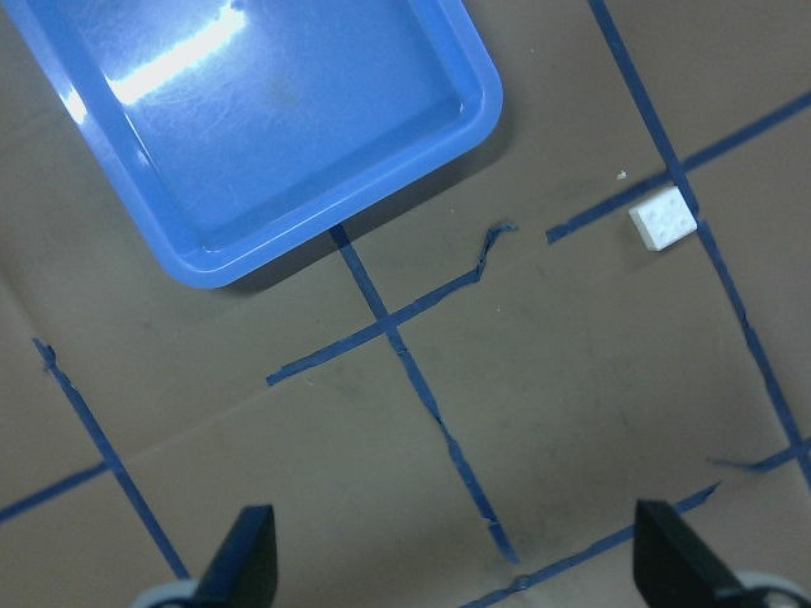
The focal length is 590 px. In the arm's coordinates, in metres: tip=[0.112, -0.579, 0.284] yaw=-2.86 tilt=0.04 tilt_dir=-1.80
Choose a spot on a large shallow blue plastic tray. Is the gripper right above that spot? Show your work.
Large shallow blue plastic tray: pixel (243, 123)
Where the gripper would land: (418, 351)
Offset right in the image ≈ -0.122 m
Offset up in the image ≈ 0.169 m
Image right, in the arm's axes = (cos(yaw), sin(yaw)) = (cos(-2.86), sin(-2.86)) = (-0.961, -0.278)
Image up, in the arm's axes = (-sin(yaw), cos(yaw)) = (0.278, -0.961)
Move = offset right × image right + offset up × image up = -0.122 × (-0.961, -0.278) + 0.169 × (0.278, -0.961) = (0.164, -0.128) m
New position = tip + move = (0.112, -0.579) + (0.164, -0.128) = (0.276, -0.707) m
Length of the move = √(0.164² + (-0.128)²) = 0.208 m
Lined up (within 0.02 m)? 0.208 ≥ 0.02, so no
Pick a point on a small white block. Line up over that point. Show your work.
Small white block: pixel (663, 218)
Where the gripper would land: (418, 351)
Offset right in the image ≈ 0.172 m
Offset up in the image ≈ 0.094 m
Image right, in the arm's axes = (cos(yaw), sin(yaw)) = (cos(-2.86), sin(-2.86)) = (-0.961, -0.278)
Image up, in the arm's axes = (-sin(yaw), cos(yaw)) = (0.278, -0.961)
Move = offset right × image right + offset up × image up = 0.172 × (-0.961, -0.278) + 0.094 × (0.278, -0.961) = (-0.139, -0.138) m
New position = tip + move = (0.112, -0.579) + (-0.139, -0.138) = (-0.027, -0.717) m
Length of the move = √((-0.139)² + (-0.138)²) = 0.196 m
Lined up already (within 0.02 m)? 0.196 ≥ 0.02, so no
